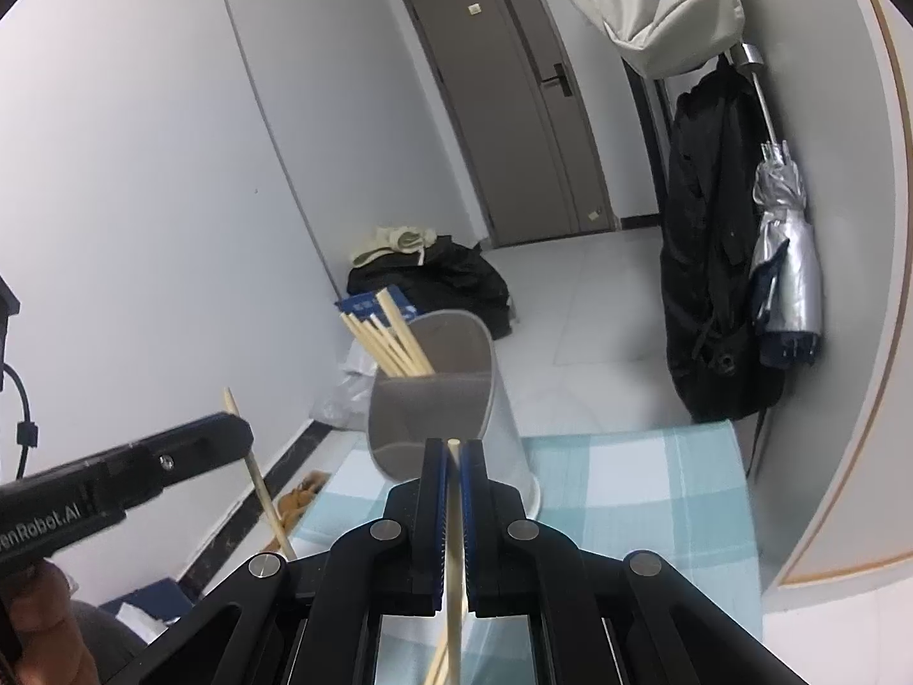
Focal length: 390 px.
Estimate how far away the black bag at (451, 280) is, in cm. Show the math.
True size ≈ 50.6 cm
Endpoints: (376, 258), (508, 298)
Size in the image = √((508 − 376)² + (298 − 258)²) = 138 px
Depth = focal length × true size ÷ size in the image = 390 × 50.6 ÷ 138 = 143.0 cm
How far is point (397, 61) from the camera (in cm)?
186.9
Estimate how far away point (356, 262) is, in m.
1.455
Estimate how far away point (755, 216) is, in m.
0.302
